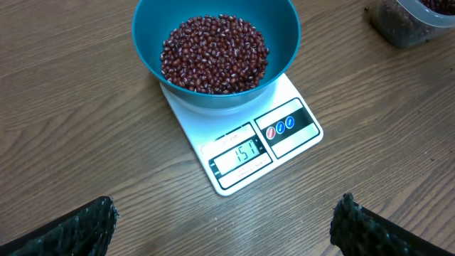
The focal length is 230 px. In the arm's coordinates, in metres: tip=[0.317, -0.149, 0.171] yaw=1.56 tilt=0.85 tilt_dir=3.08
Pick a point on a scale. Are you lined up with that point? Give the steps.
Scale: at (199, 124)
Going straight down, the gripper lands at: (218, 219)
Error right in the picture ≈ -0.026 m
Error up in the picture ≈ 0.104 m
Picture right, in the arm's axes = (cos(yaw), sin(yaw)) = (cos(1.56), sin(1.56)) = (0.011, 1.000)
Picture up, in the arm's axes = (-sin(yaw), cos(yaw)) = (-1.000, 0.011)
Move = error right × picture right + error up × picture up = -0.026 × (0.011, 1.000) + 0.104 × (-1.000, 0.011) = (-0.104, -0.025) m
Target = tip + move = (0.317, -0.149) + (-0.104, -0.025) = (0.213, -0.174) m
Length of the move = √((-0.104)² + (-0.025)²) = 0.107 m
Lined up (within 0.02 m)? 0.107 ≥ 0.02, so no
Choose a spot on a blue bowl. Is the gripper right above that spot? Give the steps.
Blue bowl: at (285, 32)
Going straight down, the gripper lands at: (218, 219)
Error right in the picture ≈ 0.067 m
Error up in the picture ≈ 0.192 m
Picture right, in the arm's axes = (cos(yaw), sin(yaw)) = (cos(1.56), sin(1.56)) = (0.011, 1.000)
Picture up, in the arm's axes = (-sin(yaw), cos(yaw)) = (-1.000, 0.011)
Move = error right × picture right + error up × picture up = 0.067 × (0.011, 1.000) + 0.192 × (-1.000, 0.011) = (-0.191, 0.069) m
Target = tip + move = (0.317, -0.149) + (-0.191, 0.069) = (0.126, -0.080) m
Length of the move = √((-0.191)² + 0.069²) = 0.203 m
Lined up (within 0.02 m)? 0.203 ≥ 0.02, so no
